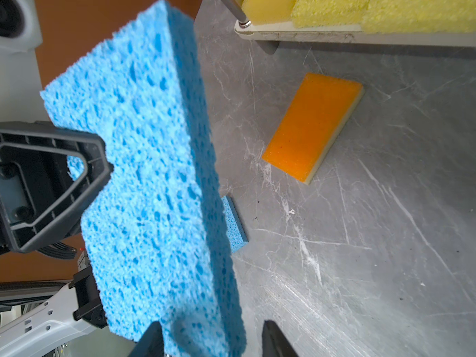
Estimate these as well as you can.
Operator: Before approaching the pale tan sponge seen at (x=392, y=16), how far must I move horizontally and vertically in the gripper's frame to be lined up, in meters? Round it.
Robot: You'd move 0.15m to the right and 0.13m up.
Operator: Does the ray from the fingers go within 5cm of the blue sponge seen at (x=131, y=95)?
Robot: no
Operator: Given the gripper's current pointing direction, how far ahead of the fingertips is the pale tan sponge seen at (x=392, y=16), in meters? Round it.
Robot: 0.16m or so.
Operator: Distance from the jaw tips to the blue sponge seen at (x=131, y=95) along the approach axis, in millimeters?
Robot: About 24mm, forward only.
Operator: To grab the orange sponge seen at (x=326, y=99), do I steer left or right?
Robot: That's right.
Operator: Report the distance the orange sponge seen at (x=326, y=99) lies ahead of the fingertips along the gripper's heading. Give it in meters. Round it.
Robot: That'd be 0.23m.
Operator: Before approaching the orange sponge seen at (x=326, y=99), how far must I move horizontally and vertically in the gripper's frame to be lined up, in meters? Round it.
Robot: Go 0.14m to the right and 0.06m up.
